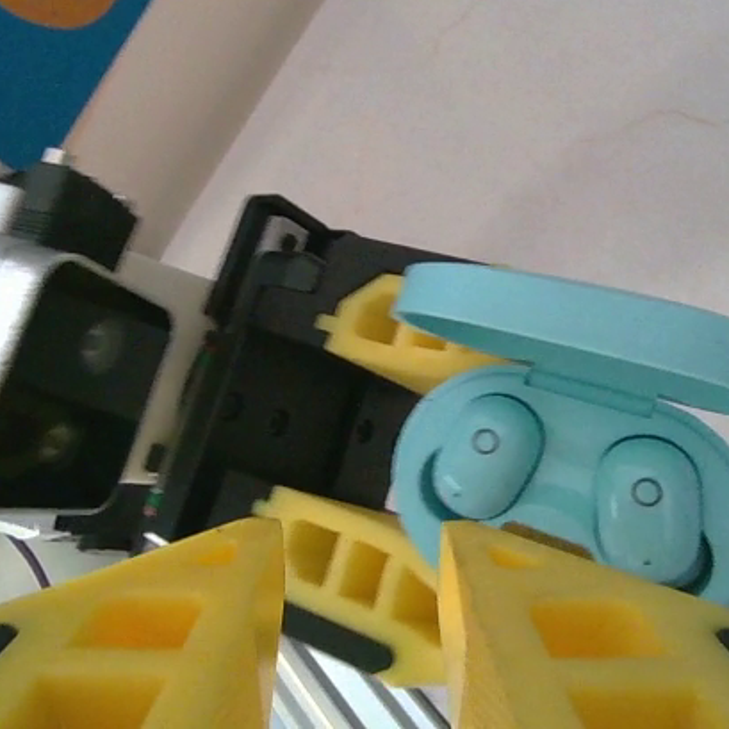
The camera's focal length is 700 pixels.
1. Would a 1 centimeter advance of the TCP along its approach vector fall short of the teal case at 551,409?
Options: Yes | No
Yes
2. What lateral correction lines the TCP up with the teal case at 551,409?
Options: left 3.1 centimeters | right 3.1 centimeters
right 3.1 centimeters
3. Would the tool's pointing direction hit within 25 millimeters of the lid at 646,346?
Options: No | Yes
No
